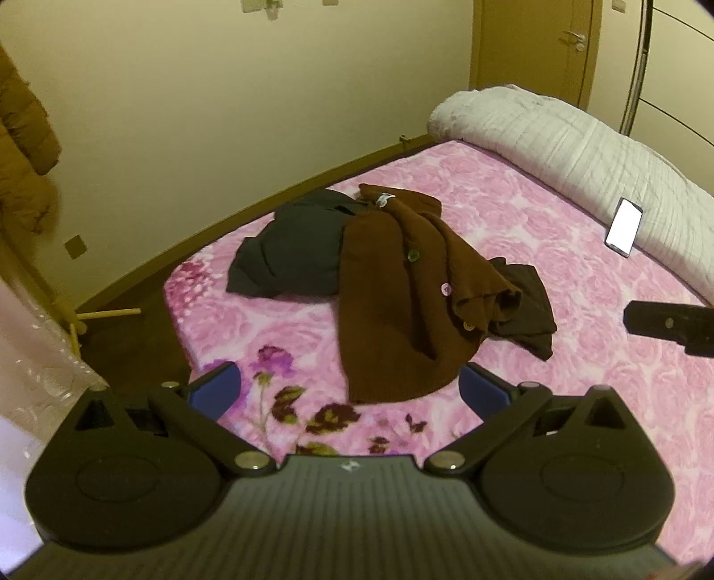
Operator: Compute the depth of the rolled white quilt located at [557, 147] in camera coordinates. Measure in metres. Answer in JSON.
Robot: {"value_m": 0.746}
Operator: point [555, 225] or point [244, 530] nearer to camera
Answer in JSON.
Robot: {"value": "point [244, 530]"}
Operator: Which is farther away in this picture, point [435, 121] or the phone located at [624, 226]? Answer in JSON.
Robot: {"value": "point [435, 121]"}
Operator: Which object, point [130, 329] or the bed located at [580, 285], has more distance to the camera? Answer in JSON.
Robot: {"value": "point [130, 329]"}
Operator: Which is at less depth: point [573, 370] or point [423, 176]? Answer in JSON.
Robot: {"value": "point [573, 370]"}
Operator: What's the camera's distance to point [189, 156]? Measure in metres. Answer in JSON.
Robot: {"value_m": 1.205}
